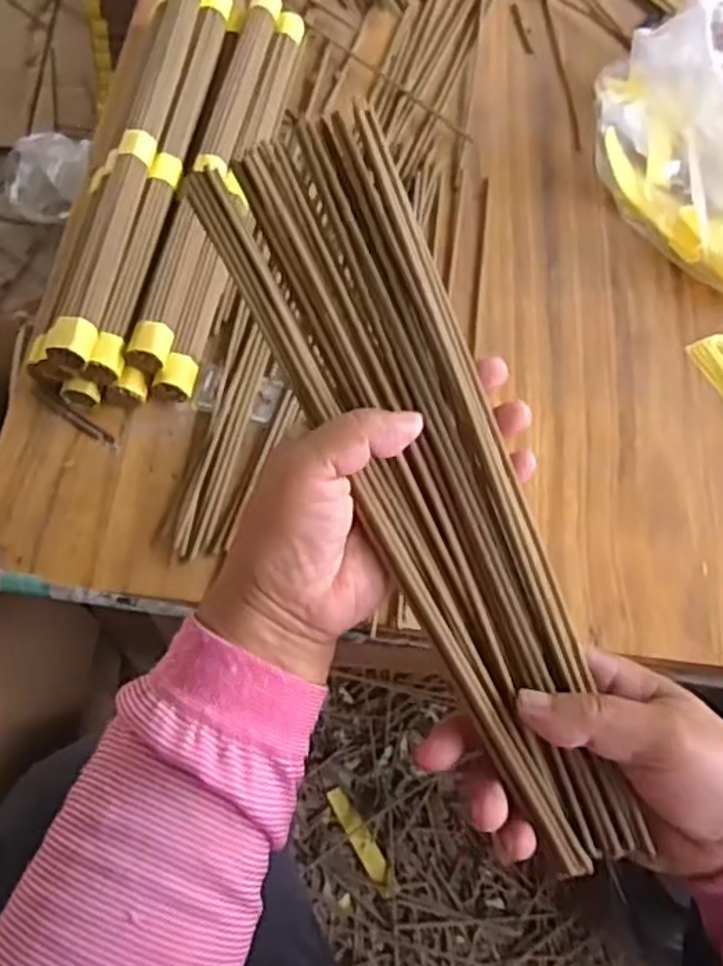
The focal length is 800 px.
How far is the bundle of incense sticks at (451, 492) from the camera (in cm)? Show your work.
Opposite edges: (273, 141), (629, 858)
True span ≈ 32.4 cm
Apparent span = √((629 − 273)² + (858 − 141)²) = 801 px
Depth = focal length × true span ÷ apparent span = 800 × 32.4 ÷ 801 = 32.4 cm
